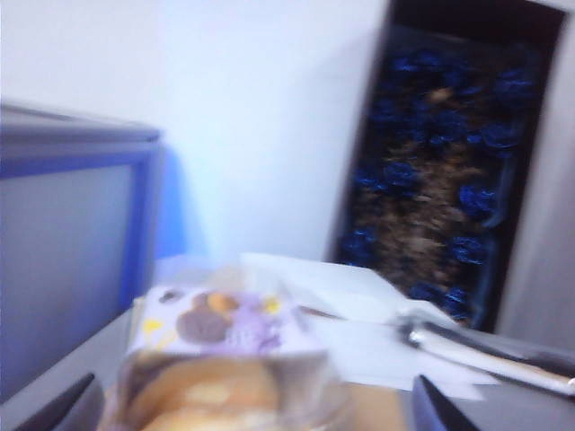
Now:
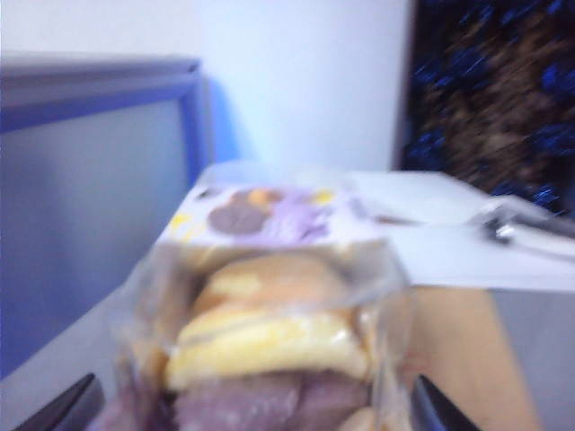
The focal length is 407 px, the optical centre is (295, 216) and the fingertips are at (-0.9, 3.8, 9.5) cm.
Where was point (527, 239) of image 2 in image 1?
[434, 345]
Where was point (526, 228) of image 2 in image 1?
[433, 335]
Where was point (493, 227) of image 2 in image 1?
[407, 331]
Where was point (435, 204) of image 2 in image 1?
[361, 300]
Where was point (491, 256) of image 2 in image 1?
[404, 358]
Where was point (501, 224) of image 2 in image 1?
[414, 328]
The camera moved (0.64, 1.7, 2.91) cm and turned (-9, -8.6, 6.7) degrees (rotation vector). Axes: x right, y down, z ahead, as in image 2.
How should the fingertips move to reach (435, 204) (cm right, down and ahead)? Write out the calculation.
Match in image 1: (361, 300)
Lens distortion: small
Without the rotation = (361, 300) rotated by (9, 8.6, -6.7) degrees = (430, 225)
Disparity in y = 225 - 204 = 21 px
Pixels from centre = 225 - 216 = 9 px
Depth = (focal length · move down - pixels from centre · move ahead) / disparity = (407 · 1.7 - 9 · 2.91) / 21 = (691.9 - 26.19) / 21 = 665.71 / 21 = 31.7 cm
Right of the camera = (x - centre x) · depth / focal length = (435 - 295) · 31.7 / 407 = 10.9 cm
Down from the camera = (y - centre y) · depth / focal length = (204 - 216) · 31.7 / 407 = -0.9 cm
From the fingertips = (right, down, depth) - fingertips = (10.9, -0.9, 31.7) - (-0.9, 3.8, 9.5) = (11.8, -4.7, 22.2) cm
Between the fingers? no
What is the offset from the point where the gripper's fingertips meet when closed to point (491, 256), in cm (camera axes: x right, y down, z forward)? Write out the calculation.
Match in image 1: (404, 358)
Lens distortion: small
Without the rotation = (404, 358) rotated by (9, 8.6, -6.7) degrees = (480, 278)
Disparity in y = 278 - 256 = 22 px
Pixels from centre = 278 - 216 = 62 px
Depth = (focal length · move down - pixels from centre · move ahead) / disparity = (407 · 1.7 - 62 · 2.91) / 22 = (691.9 - 180.42) / 22 = 511.48 / 22 = 23.2 cm
Right of the camera = (x - centre x) · depth / focal length = (491 - 295) · 23.2 / 407 = 11.2 cm
Down from the camera = (y - centre y) · depth / focal length = (256 - 216) · 23.2 / 407 = 2.3 cm
From the fingertips = (right, down, depth) - fingertips = (11.2, 2.3, 23.2) - (-0.9, 3.8, 9.5) = (12.1, -1.5, 13.7) cm
Between the fingers? no
